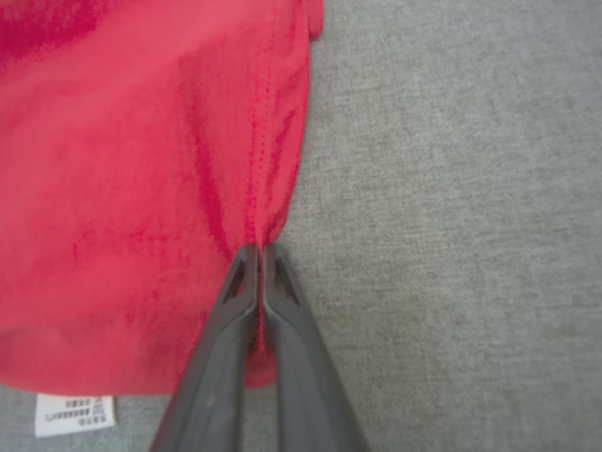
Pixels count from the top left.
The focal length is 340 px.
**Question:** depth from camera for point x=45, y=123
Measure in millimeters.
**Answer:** about 114 millimeters

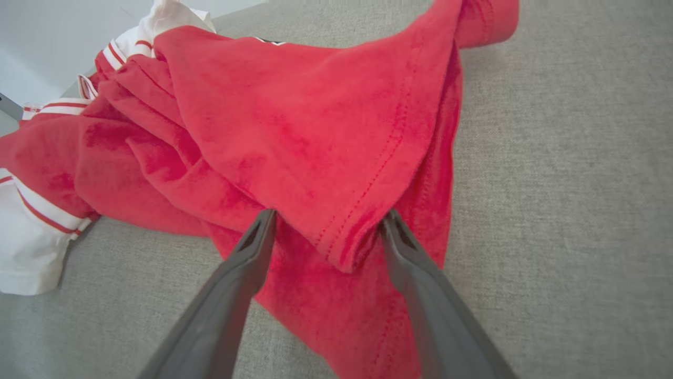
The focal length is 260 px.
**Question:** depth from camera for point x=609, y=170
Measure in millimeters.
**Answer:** about 103 millimeters

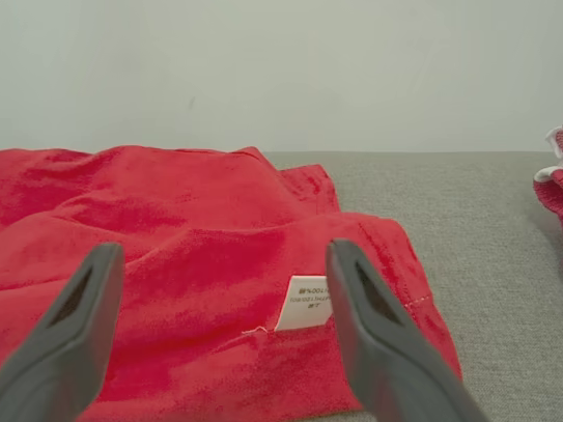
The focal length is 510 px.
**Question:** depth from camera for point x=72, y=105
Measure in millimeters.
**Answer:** about 655 millimeters

